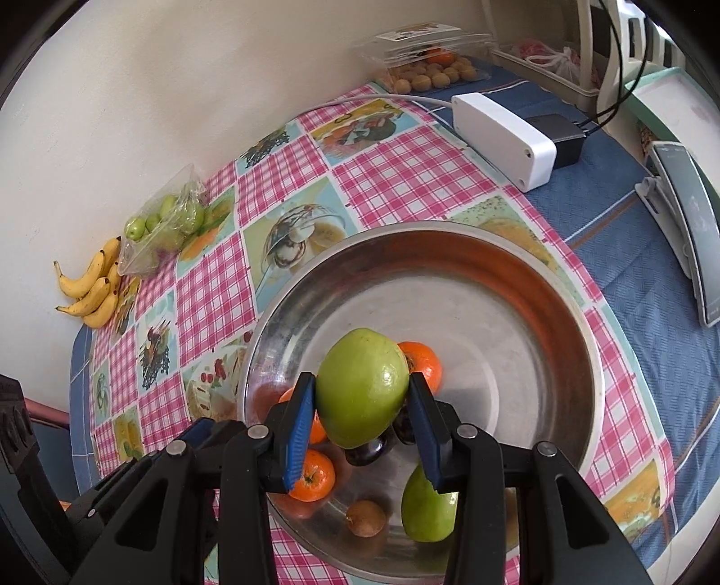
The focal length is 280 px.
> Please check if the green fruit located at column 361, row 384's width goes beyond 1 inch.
yes
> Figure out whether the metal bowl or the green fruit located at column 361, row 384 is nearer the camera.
green fruit
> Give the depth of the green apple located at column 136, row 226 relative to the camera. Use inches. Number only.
13.0
